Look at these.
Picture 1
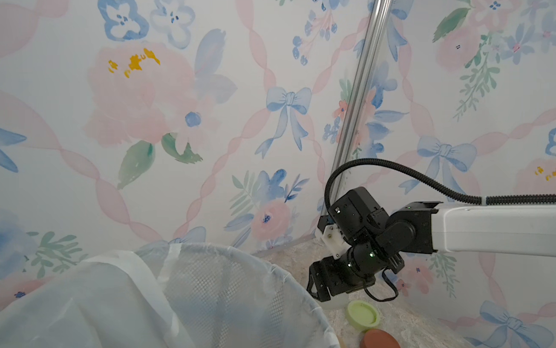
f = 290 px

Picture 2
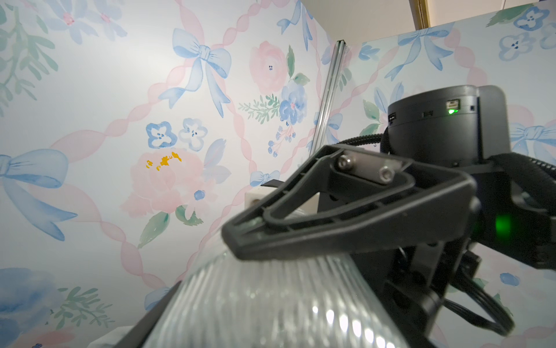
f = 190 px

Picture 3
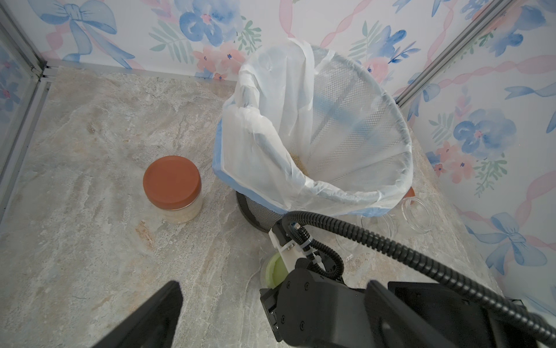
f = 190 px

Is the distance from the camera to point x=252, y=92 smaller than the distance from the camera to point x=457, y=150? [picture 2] No
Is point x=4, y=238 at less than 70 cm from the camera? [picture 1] Yes
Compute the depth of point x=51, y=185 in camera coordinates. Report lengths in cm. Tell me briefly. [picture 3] Estimated at 35.3 cm.
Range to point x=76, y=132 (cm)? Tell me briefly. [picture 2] I'd estimate 33.6 cm.
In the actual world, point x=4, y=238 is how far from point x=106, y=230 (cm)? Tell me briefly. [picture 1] About 12.3 cm apart.
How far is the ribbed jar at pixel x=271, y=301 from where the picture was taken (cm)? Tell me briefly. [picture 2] Somewhere near 5.6 cm.
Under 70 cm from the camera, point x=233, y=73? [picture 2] Yes
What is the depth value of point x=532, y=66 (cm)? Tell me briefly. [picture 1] It's roughly 53.7 cm from the lens.
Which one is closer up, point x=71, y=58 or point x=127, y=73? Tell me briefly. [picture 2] Point x=71, y=58 is closest.
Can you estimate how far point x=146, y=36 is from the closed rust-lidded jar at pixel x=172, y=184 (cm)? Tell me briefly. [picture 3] About 41.0 cm.
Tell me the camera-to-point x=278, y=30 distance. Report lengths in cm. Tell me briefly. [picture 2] Its depth is about 58.9 cm.
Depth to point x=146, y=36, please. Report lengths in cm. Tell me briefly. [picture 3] Its depth is about 47.9 cm.
